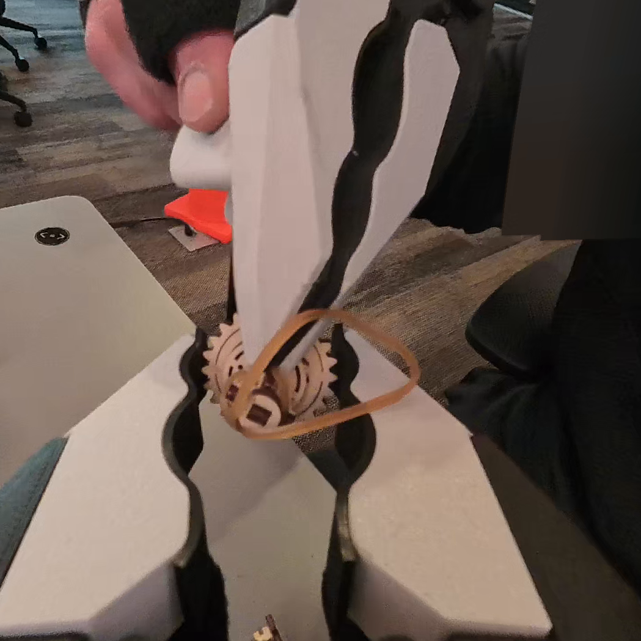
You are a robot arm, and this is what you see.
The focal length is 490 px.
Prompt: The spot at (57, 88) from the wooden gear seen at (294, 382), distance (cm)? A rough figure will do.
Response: Estimated: 302 cm.

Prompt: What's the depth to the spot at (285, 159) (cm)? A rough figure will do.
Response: The spot at (285, 159) sits about 10 cm away.

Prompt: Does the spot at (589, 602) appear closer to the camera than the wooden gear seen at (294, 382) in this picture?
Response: Yes.

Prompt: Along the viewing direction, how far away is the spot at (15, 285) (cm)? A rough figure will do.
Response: Approximately 45 cm.

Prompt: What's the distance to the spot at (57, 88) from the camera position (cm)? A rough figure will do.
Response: It's about 256 cm away.

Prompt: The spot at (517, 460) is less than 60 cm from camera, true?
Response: Yes.

